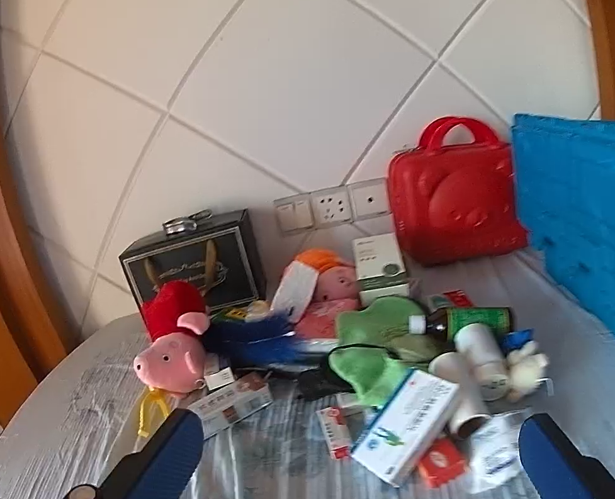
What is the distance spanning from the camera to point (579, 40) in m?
0.70

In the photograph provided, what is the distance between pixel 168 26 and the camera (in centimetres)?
68.1

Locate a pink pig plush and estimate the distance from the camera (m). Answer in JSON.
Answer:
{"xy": [172, 361], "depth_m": 0.503}

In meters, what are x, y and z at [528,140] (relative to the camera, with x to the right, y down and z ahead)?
(0.333, -0.182, 0.513)

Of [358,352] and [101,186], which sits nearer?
[358,352]

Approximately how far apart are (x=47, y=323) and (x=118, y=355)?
9.83 inches

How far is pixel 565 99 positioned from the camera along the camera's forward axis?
2.468 feet

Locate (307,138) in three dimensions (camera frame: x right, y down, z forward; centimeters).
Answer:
(-0.4, -23.0, 77.9)

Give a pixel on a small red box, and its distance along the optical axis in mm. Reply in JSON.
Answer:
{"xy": [441, 463], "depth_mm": 302}

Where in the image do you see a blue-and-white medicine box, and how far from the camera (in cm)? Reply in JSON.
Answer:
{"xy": [406, 426], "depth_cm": 33.5}

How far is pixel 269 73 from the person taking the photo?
73.1 cm

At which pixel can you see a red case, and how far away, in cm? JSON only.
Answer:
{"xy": [453, 202], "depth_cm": 66.8}

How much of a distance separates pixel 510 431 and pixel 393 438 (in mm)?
115

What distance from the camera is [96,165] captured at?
76.2cm

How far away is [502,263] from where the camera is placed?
684mm

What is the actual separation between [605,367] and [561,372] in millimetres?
64

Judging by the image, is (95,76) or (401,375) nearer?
(401,375)

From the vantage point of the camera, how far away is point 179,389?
19.81 inches

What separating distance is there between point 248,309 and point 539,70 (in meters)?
0.84

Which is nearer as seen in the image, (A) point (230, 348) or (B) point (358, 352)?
(B) point (358, 352)

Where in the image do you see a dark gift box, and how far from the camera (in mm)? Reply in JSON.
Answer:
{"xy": [192, 260], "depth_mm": 724}

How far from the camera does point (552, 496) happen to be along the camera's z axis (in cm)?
6.8

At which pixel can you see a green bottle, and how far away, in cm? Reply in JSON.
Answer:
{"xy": [474, 318], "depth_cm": 46.4}
